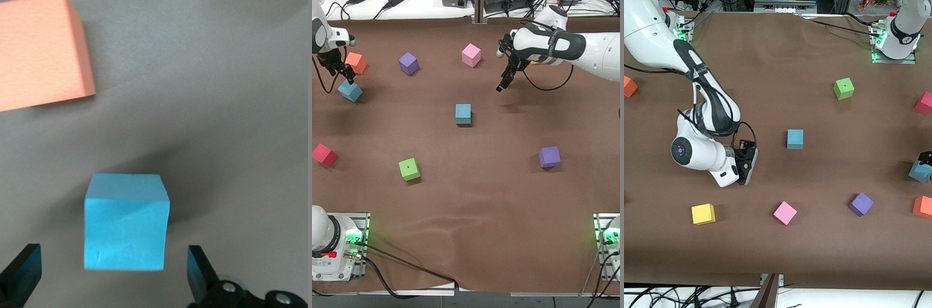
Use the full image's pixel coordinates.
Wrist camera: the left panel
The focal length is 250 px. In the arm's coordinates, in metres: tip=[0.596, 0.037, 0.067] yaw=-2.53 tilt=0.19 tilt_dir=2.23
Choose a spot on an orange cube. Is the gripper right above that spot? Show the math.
Orange cube: at (26, 52)
Going straight down, the gripper lands at: (116, 235)
Gap right in the image ~ -0.049 m
Gap up in the image ~ 0.125 m
Image right, in the arm's axes = (cos(yaw), sin(yaw)) = (cos(-2.53), sin(-2.53)) = (-0.819, -0.574)
Image up, in the arm's axes = (-sin(yaw), cos(yaw)) = (0.574, -0.819)
Move = gap right * image right + gap up * image up = -0.049 * (-0.819, -0.574) + 0.125 * (0.574, -0.819) = (0.112, -0.074) m
Goal = tip + move = (0.596, 0.037) + (0.112, -0.074) = (0.708, -0.037) m
Distance to move = sqrt(0.112**2 + (-0.074)**2) = 0.134 m
Lined up (within 0.02 m)? 0.134 >= 0.02, so no
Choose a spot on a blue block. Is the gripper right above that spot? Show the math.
Blue block: at (127, 221)
Going straight down, the gripper lands at: (116, 235)
Gap right in the image ~ 0.007 m
Gap up in the image ~ 0.011 m
Image right, in the arm's axes = (cos(yaw), sin(yaw)) = (cos(-2.53), sin(-2.53)) = (-0.819, -0.574)
Image up, in the arm's axes = (-sin(yaw), cos(yaw)) = (0.574, -0.819)
Move = gap right * image right + gap up * image up = 0.007 * (-0.819, -0.574) + 0.011 * (0.574, -0.819) = (0.001, -0.013) m
Goal = tip + move = (0.596, 0.037) + (0.001, -0.013) = (0.597, 0.024) m
Distance to move = sqrt(0.001**2 + (-0.013)**2) = 0.013 m
Lined up (within 0.02 m)? 0.013 < 0.02, so yes
